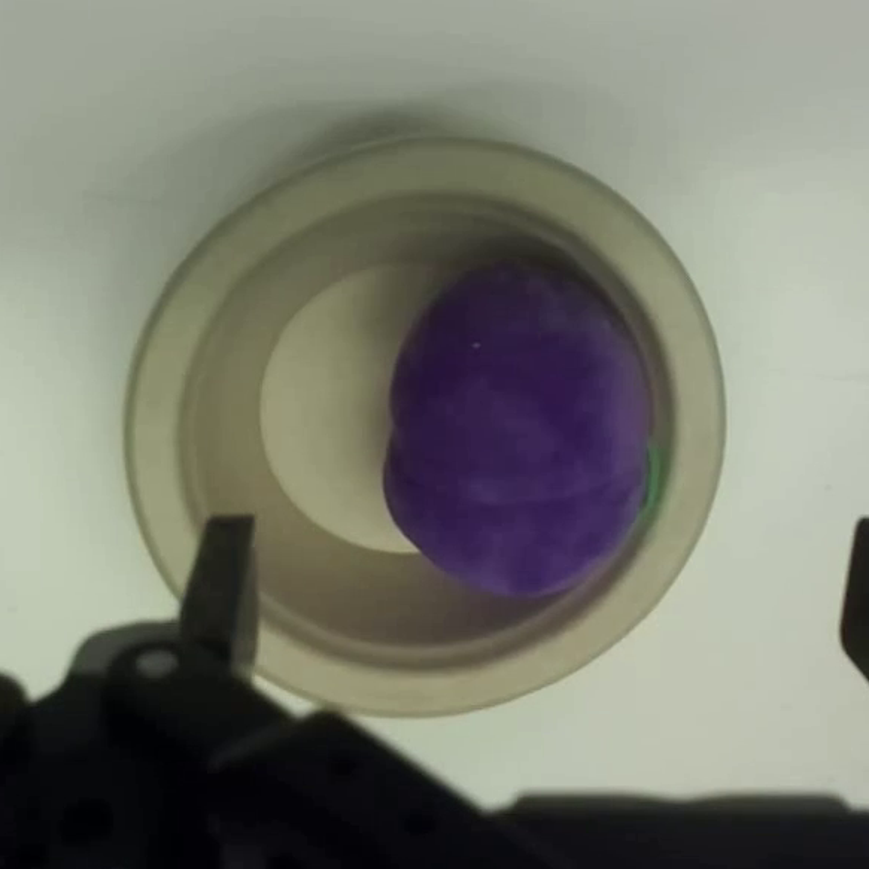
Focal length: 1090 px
Q: Would the purple plush toy make it through a 0.14 m-wide passage?
A: Yes.
Q: Depth comparison between the bowl and the purple plush toy: which is farther?
A: The bowl.
